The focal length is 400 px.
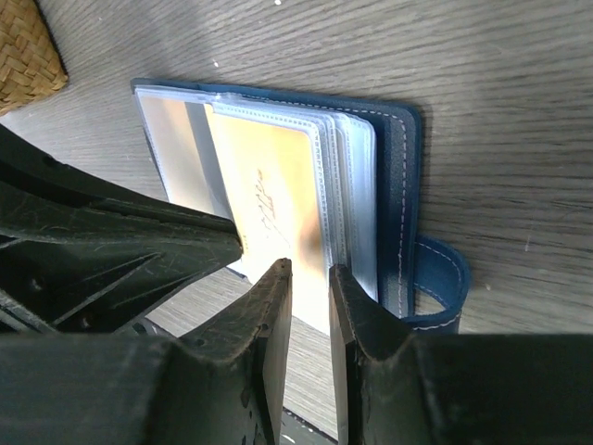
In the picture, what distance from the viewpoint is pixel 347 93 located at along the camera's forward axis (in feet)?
0.408

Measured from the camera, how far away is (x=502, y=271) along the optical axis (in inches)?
4.41

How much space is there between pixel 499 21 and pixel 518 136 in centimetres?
2.7

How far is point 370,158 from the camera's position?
117mm

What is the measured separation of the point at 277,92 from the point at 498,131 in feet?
0.256

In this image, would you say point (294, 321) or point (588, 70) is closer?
point (588, 70)

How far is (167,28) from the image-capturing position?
0.585 ft

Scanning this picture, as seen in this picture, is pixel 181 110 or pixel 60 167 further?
pixel 181 110

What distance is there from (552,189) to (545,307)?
35 mm

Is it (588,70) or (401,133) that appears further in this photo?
(401,133)

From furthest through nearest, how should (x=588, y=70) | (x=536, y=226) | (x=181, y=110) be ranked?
(x=181, y=110) → (x=536, y=226) → (x=588, y=70)

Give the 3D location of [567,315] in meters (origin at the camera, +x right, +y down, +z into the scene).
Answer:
(0.073, 0.025, 0.103)

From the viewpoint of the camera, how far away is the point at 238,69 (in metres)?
0.156

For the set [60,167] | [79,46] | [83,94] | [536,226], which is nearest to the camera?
[536,226]

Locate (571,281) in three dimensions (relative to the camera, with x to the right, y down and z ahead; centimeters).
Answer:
(7.1, 1.5, 9.9)

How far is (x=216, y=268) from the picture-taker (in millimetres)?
189

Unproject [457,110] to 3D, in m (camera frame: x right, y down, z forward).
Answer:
(0.042, -0.029, 0.102)

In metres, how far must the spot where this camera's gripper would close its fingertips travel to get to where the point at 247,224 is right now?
0.044

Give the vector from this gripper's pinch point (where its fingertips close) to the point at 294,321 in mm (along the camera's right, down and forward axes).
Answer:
(-6, 34, 61)

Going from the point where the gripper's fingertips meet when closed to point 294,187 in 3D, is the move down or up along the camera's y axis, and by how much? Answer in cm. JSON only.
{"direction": "up", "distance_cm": 3.0}

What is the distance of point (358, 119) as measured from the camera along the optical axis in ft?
0.381

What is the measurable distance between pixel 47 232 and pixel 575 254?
0.155 metres

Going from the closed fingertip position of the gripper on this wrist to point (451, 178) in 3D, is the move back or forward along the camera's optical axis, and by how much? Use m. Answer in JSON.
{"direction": "back", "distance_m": 0.038}

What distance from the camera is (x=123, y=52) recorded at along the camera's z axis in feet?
0.707

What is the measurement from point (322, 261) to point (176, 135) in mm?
98

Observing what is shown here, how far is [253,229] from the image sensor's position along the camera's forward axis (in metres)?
0.178

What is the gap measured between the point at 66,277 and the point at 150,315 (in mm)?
275
